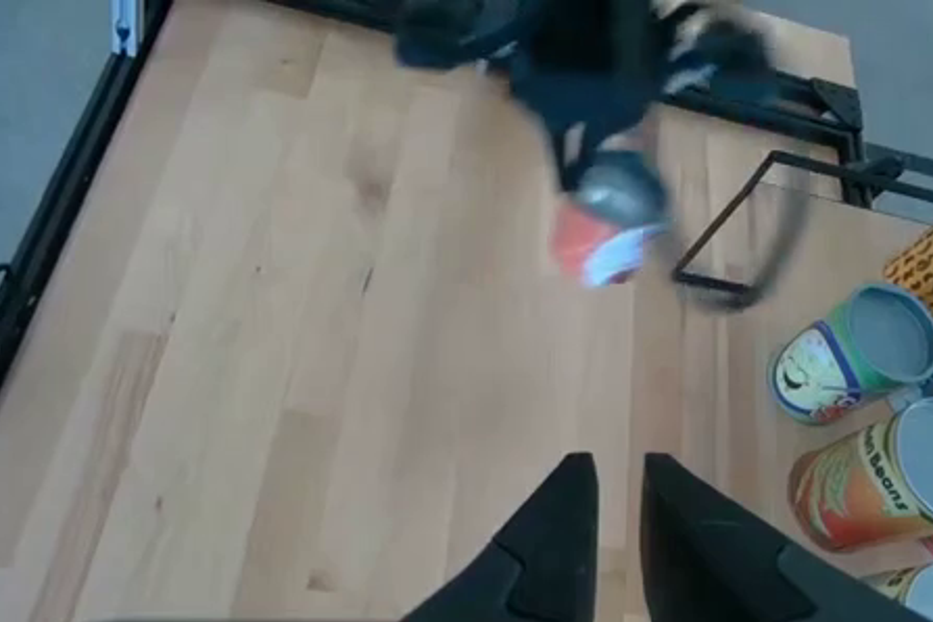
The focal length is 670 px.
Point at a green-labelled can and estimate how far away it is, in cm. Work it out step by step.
Position in the image: (865, 353)
Opposite edges: (832, 309), (873, 399)
Apparent size = √((873 − 832)² + (399 − 309)²) = 99 px
True size ≈ 5.8 cm
Depth = focal length × true size / apparent size = 670 × 5.8 / 99 = 39.3 cm
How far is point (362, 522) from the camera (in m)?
0.502
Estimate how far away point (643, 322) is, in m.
0.628
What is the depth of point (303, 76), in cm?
64.4
